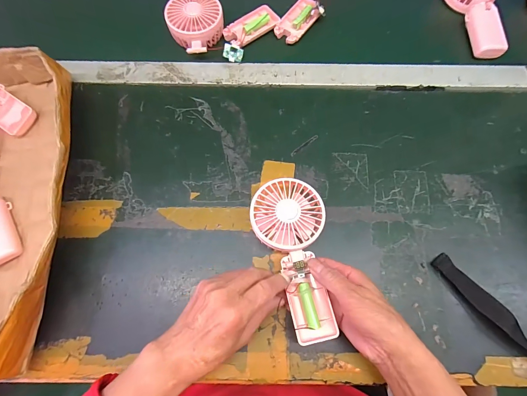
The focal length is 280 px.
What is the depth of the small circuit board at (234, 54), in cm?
44.2
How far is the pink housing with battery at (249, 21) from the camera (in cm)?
45.4
